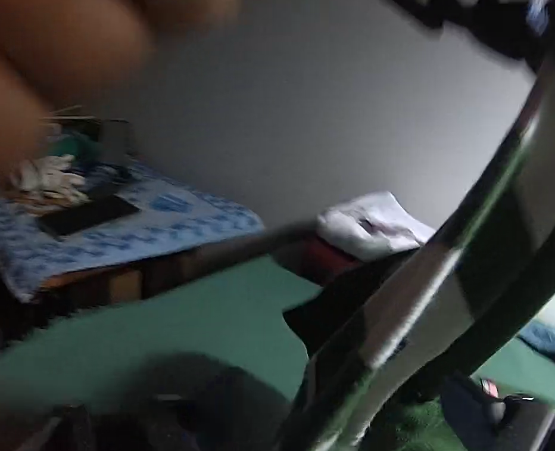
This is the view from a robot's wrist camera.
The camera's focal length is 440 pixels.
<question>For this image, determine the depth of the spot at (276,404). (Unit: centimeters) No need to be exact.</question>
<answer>Around 36 cm.</answer>
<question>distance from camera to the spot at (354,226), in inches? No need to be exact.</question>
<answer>I'd say 22 in.</answer>
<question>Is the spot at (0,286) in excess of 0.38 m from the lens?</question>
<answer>yes</answer>
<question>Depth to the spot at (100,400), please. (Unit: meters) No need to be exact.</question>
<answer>The camera is 0.33 m from the spot at (100,400).</answer>
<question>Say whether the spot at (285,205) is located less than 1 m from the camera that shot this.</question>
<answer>yes</answer>
